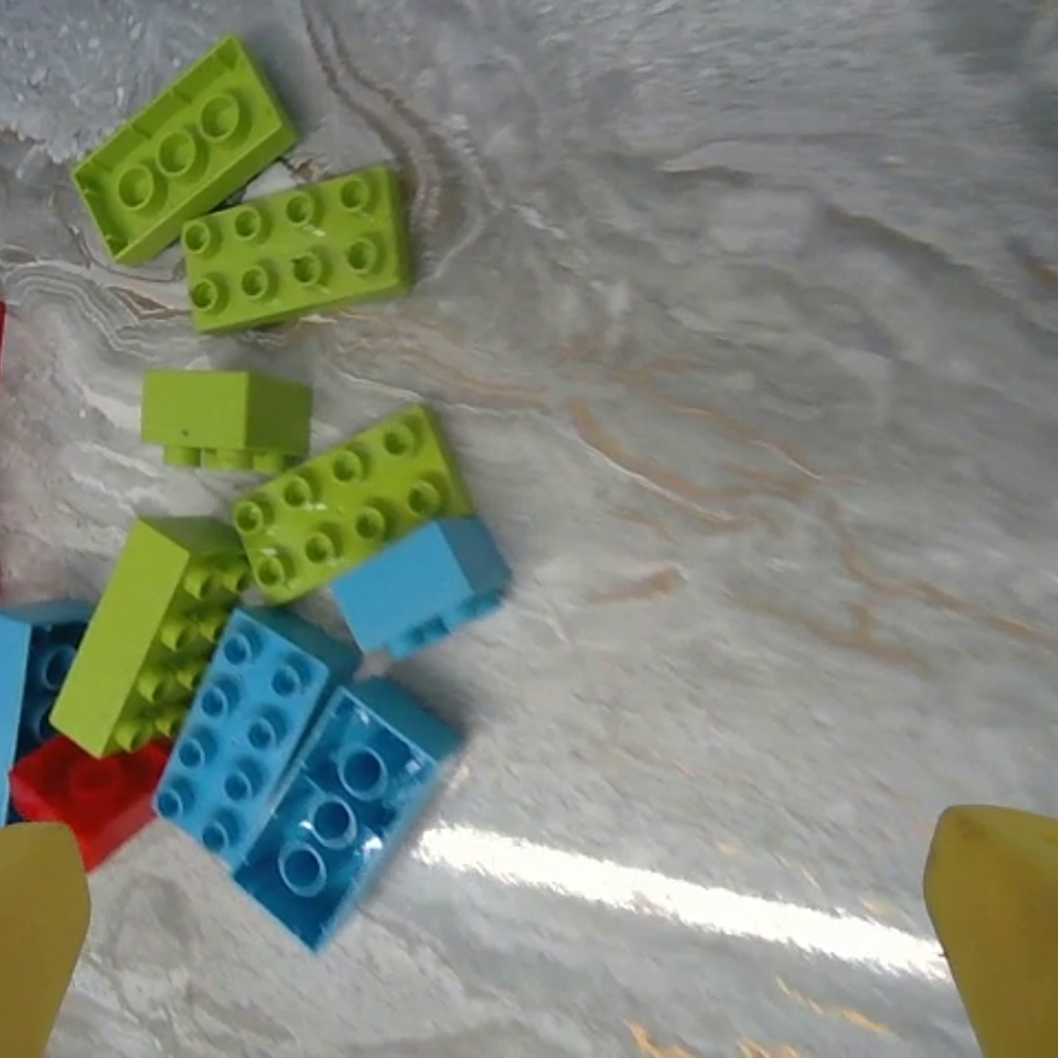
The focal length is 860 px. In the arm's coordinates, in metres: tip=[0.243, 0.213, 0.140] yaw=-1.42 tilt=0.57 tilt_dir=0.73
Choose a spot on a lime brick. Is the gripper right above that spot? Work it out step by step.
Lime brick: at (217, 126)
Where the gripper would land: (672, 682)
Offset right in the image ≈ -0.119 m
Offset up in the image ≈ 0.154 m
Image right, in the arm's axes = (cos(yaw), sin(yaw)) = (cos(-1.42), sin(-1.42)) = (0.150, -0.989)
Image up, in the arm's axes = (-sin(yaw), cos(yaw)) = (0.989, 0.150)
Move = offset right × image right + offset up × image up = -0.119 × (0.150, -0.989) + 0.154 × (0.989, 0.150) = (0.134, 0.141) m
Target = tip + move = (0.243, 0.213) + (0.134, 0.141) = (0.377, 0.354) m
Distance to move = √(0.134² + 0.141²) = 0.195 m
Lined up (within 0.02 m)? 0.195 ≥ 0.02, so no
